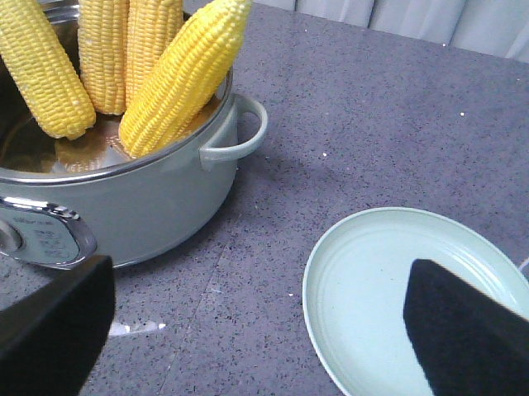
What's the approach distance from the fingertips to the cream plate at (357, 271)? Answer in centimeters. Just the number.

22.0

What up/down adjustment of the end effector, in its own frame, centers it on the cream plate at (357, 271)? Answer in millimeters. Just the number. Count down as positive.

139

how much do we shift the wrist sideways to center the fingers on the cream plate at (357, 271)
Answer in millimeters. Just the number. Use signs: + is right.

86

